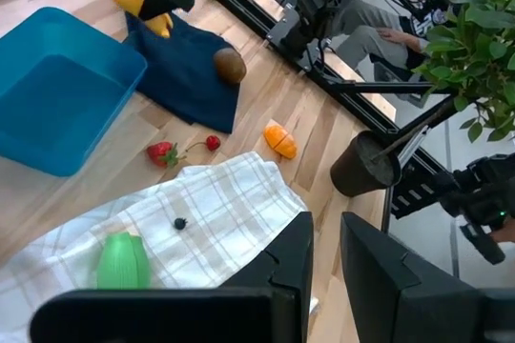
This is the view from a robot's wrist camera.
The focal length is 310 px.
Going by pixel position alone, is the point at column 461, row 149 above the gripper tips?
Yes.
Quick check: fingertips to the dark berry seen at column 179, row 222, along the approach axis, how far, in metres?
Something like 0.240 metres.
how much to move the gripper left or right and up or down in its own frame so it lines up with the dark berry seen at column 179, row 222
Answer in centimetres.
The in-plane displacement from the gripper axis to the dark berry seen at column 179, row 222 amounts to 16.3 centimetres left and 13.0 centimetres down.
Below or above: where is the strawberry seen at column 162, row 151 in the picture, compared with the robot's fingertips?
In the picture, the strawberry seen at column 162, row 151 is above the robot's fingertips.
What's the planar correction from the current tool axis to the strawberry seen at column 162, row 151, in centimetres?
The gripper should go 20.0 centimetres left and 5.8 centimetres down.
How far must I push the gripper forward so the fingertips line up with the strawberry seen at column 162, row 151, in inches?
That'd be 11.9 inches.
